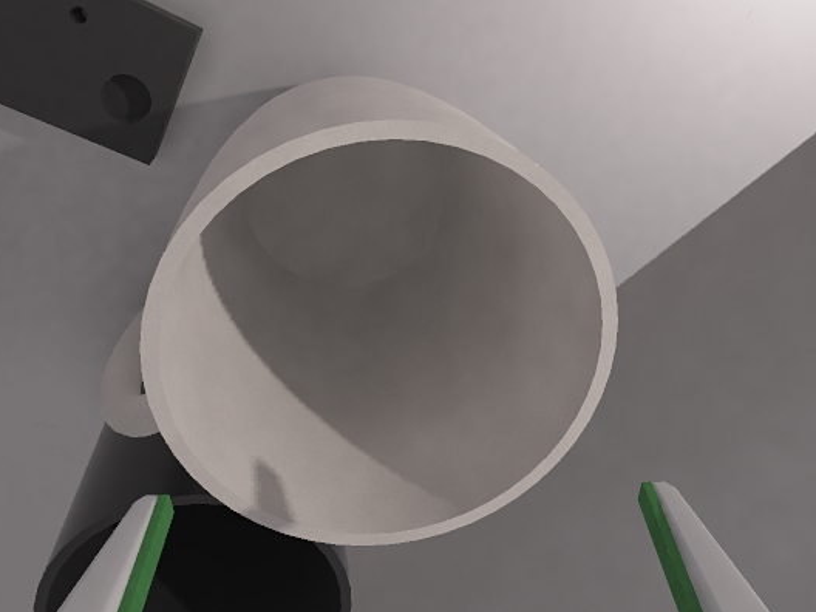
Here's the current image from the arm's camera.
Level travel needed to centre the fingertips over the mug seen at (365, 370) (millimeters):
10 mm
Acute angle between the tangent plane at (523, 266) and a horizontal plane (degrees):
88 deg
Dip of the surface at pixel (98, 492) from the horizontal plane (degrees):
90 deg
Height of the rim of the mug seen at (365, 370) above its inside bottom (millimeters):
128 mm
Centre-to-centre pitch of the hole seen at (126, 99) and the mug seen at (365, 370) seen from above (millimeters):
79 mm
